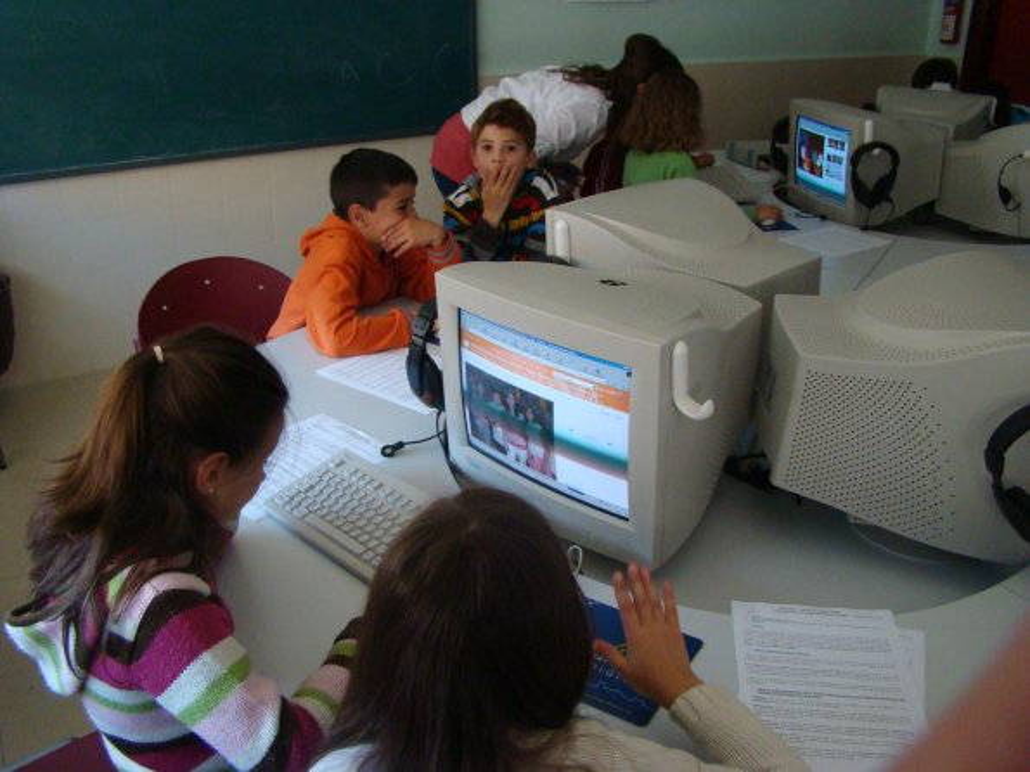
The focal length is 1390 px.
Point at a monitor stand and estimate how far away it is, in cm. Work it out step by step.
Location: (899, 544)
Edges: (849, 523), (951, 561)
Size in the image = sqrt((951 - 849)^2 + (561 - 523)^2) = 109 px
True size ≈ 16.0 cm
Distance = focal length * true size / size in the image = 1390 * 16.0 / 109 = 204.0 cm
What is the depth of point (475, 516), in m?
1.55
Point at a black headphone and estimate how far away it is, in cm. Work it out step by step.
Location: (423, 360)
Edges: (423, 303), (428, 405)
Size in the image = sqrt((428 - 423)^2 + (405 - 303)^2) = 102 px
True size ≈ 16.7 cm
Distance = focal length * true size / size in the image = 1390 * 16.7 / 102 = 227.6 cm
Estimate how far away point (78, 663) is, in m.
1.73
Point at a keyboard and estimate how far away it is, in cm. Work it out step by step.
Location: (347, 511)
Edges: (269, 501), (409, 520)
Size in the image = sqrt((409 - 269)^2 + (520 - 501)^2) = 141 px
True size ≈ 21.3 cm
Distance = focal length * true size / size in the image = 1390 * 21.3 / 141 = 210.0 cm
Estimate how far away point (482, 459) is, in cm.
210.9
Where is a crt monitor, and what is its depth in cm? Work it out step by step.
Location: (596, 395)
Edges: (440, 319), (727, 454)
Size in the image = sqrt((727 - 440)^2 + (454 - 319)^2) = 317 px
True size ≈ 43.9 cm
Distance = focal length * true size / size in the image = 1390 * 43.9 / 317 = 192.5 cm
